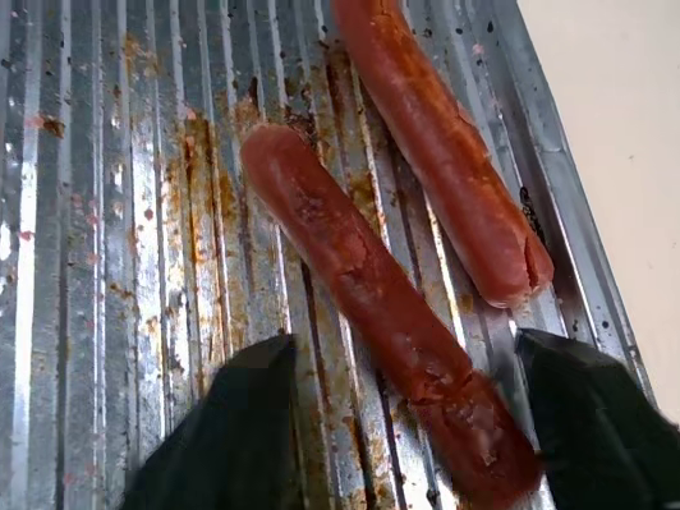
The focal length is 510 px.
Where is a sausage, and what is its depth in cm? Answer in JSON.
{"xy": [506, 261], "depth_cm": 10.5}
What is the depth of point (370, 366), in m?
0.110
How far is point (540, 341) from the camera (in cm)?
9.9
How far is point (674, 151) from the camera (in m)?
0.130
